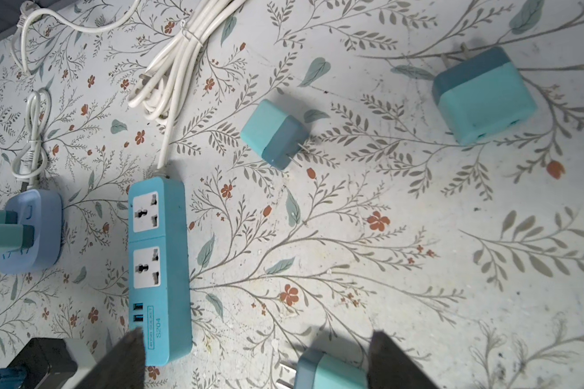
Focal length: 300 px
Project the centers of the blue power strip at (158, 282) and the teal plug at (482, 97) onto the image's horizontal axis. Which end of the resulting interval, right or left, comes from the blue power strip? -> Left.
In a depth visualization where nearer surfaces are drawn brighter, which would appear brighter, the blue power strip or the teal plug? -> The teal plug.
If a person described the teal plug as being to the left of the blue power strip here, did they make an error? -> Yes.
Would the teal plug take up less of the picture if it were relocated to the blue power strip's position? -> Yes.
